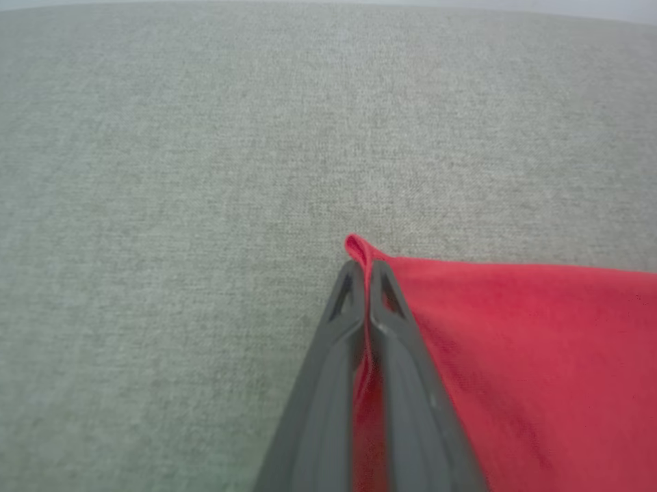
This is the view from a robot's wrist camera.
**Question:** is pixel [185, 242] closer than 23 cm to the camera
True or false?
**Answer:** True.

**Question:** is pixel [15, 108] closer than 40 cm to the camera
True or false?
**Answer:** True.

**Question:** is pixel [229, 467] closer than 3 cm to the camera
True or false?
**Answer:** False.

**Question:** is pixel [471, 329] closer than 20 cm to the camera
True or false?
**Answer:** True.

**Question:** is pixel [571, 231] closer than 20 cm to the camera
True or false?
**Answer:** True.

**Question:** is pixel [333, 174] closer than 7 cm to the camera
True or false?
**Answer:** False.

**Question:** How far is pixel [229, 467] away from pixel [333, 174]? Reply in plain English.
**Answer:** 9.5 cm

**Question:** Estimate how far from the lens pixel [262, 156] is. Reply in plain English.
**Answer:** It's 12.7 cm away.

